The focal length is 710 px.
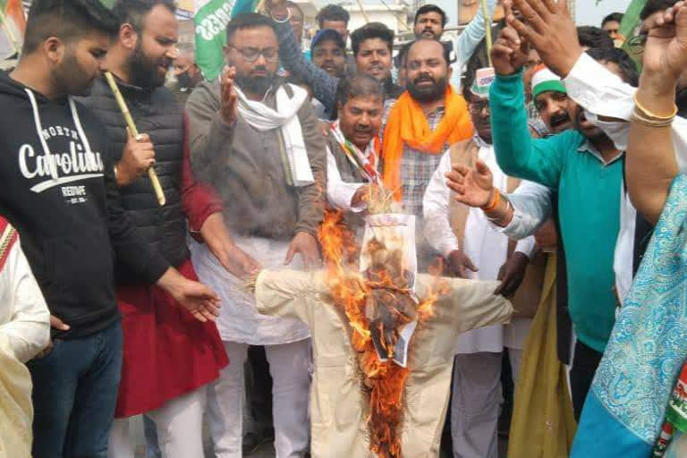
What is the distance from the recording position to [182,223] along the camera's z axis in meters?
3.40

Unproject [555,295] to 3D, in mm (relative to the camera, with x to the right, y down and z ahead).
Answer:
(948, 299, 3170)

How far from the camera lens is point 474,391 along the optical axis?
368 centimetres

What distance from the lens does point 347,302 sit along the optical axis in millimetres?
3035

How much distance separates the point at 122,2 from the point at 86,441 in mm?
1877

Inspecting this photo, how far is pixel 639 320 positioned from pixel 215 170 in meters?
2.15

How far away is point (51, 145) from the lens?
8.62 ft

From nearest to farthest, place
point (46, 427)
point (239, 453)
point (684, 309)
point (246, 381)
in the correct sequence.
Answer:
point (684, 309), point (46, 427), point (239, 453), point (246, 381)

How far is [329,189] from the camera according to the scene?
3.69 meters

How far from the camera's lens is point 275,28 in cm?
362

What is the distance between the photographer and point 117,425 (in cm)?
323

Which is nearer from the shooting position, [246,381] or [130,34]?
[130,34]

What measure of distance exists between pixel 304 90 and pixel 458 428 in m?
1.97

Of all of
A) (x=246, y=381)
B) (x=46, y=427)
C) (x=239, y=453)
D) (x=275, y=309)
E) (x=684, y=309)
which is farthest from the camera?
(x=246, y=381)

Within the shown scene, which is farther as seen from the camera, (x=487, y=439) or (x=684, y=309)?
(x=487, y=439)

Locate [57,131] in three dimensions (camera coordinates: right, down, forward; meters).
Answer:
(-1.08, -0.37, 2.67)

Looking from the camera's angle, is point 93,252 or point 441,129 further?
point 441,129

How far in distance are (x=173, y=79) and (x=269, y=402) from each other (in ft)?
6.76

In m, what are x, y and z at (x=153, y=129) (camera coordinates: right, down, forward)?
(-0.87, -0.45, 3.22)

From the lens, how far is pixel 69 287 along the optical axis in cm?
266

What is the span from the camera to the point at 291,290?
314 cm

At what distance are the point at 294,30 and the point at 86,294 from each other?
204 cm

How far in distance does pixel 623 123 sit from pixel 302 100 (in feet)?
6.56
